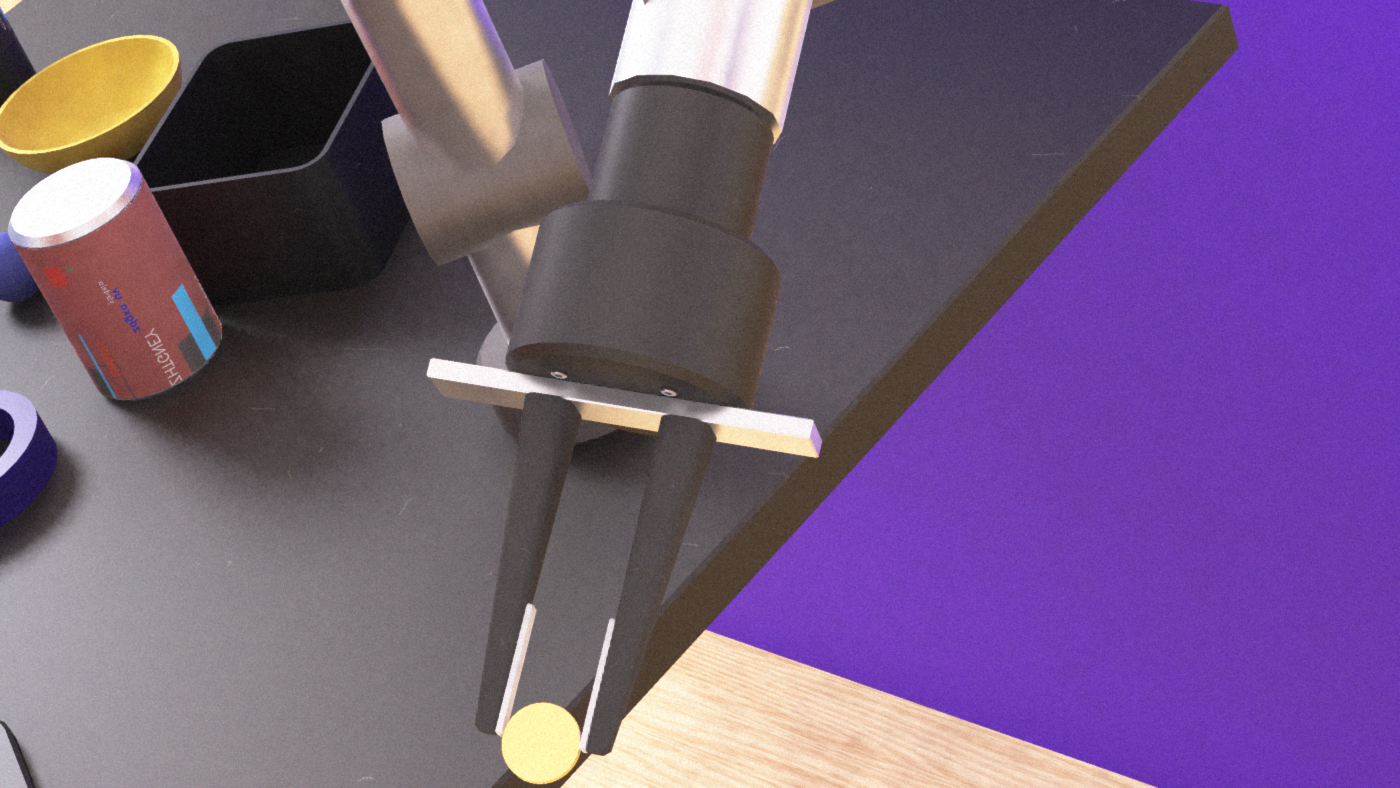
Query: Distance between the bowl near column 91, row 104 and the can near column 116, row 279 please
I need it in meters. No need to be exact.
Result: approx. 0.3 meters
Query: What's the depth of the can near column 116, row 279 in this frame, in meters? No need to be exact.
Result: approx. 1.4 meters
Query: Which of the two, the bin near column 270, row 128 or the coin near column 541, row 743, is further from the camera?
Result: the bin
Query: camera to the point at column 170, row 16 distance pls
I need it in meters. No need to be exact.
Result: approx. 1.8 meters
Query: Which of the bowl near column 91, row 104 and the point at column 1061, row 153 is at the front, depth-wise?
Result: the point at column 1061, row 153
Query: What's the distance to the point at column 633, row 481 from the camera position, in meters? No need to be exact.
Result: approx. 1.3 meters
Query: Tell me the distance from the camera to the point at column 342, row 69. I need it in meters. No need to be exact.
Result: approx. 1.6 meters
